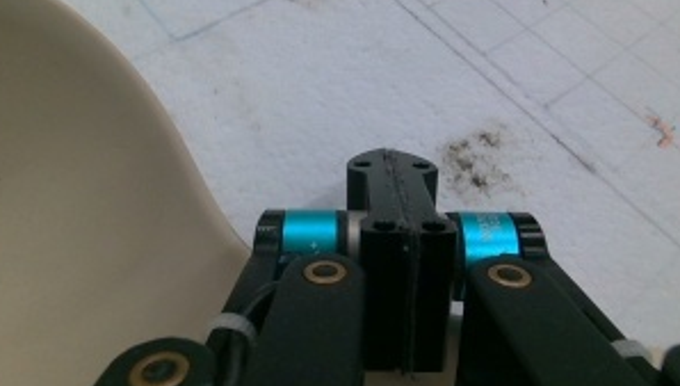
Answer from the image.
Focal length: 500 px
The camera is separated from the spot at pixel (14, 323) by 0.09 metres.
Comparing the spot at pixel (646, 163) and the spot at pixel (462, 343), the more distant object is the spot at pixel (646, 163).
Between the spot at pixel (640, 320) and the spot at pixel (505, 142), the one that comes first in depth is the spot at pixel (640, 320).
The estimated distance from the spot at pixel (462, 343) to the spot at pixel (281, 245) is 0.03 metres.
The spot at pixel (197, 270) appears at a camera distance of 0.09 metres.
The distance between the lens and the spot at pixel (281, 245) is 0.08 metres.
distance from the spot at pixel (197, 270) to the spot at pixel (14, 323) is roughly 0.03 metres
